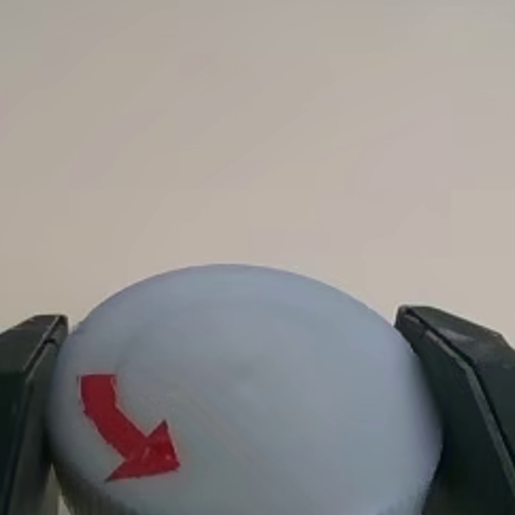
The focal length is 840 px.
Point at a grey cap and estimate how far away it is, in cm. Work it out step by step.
Pixel: (243, 422)
Opposite edges: (52, 430), (439, 430)
Span in the image = 439 − 52 = 387 px
True span ≈ 4.9 cm
Depth = focal length × true span ÷ span in the image = 840 × 4.9 ÷ 387 = 10.6 cm
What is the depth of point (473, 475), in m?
0.098
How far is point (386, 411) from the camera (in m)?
0.106
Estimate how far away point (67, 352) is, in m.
0.116
